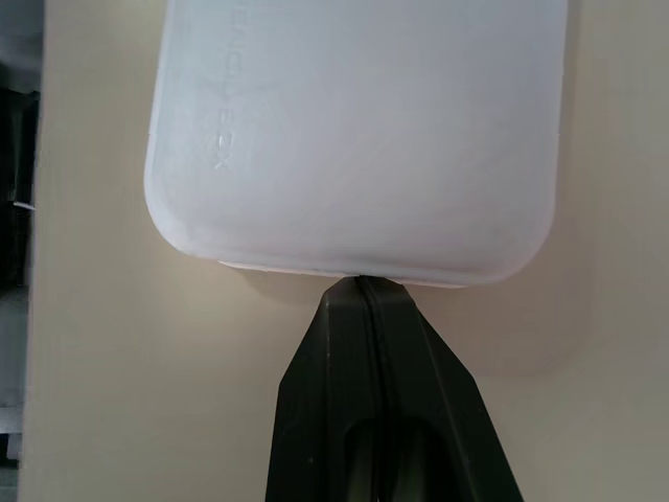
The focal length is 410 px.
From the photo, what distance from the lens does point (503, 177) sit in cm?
8.6

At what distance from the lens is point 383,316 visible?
0.070 metres

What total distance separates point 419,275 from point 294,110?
44 mm

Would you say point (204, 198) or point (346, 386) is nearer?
point (346, 386)

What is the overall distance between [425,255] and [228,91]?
54mm

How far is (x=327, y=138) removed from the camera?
0.281 ft

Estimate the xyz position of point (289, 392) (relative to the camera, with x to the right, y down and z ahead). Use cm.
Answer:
(-0.6, 2.1, 6.1)

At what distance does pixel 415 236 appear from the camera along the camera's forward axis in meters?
0.085

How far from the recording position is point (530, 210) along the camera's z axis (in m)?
0.089

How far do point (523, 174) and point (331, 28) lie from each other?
51 mm

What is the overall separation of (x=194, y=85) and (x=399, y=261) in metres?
0.057

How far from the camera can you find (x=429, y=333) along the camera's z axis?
0.229 feet

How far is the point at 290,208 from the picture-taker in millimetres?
85

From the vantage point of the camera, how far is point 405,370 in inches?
2.41

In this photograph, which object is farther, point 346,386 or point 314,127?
point 314,127

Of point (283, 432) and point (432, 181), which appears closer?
point (283, 432)

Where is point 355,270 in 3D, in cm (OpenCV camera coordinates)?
(0.6, 0.4, 8.7)

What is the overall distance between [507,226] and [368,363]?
0.045 metres

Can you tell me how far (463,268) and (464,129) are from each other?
0.096 feet

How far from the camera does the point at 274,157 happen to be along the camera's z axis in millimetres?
85

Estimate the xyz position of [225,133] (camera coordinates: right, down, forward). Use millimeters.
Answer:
(-22, -25, 86)
